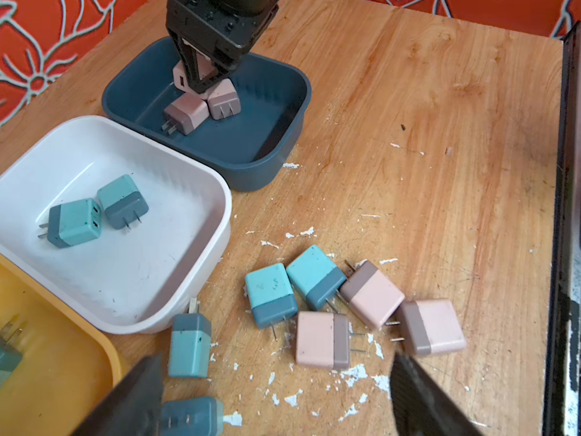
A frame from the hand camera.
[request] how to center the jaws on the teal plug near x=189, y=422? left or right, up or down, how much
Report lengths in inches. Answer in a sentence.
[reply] The end effector points straight at the teal plug near x=189, y=422 after shifting 2.4 inches left and 6.4 inches down.
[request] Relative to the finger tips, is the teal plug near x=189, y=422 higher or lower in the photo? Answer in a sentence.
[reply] The teal plug near x=189, y=422 is lower in the photo.
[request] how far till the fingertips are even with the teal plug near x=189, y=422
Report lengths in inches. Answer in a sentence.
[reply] To be level with the teal plug near x=189, y=422, the gripper must still advance 3.0 inches.
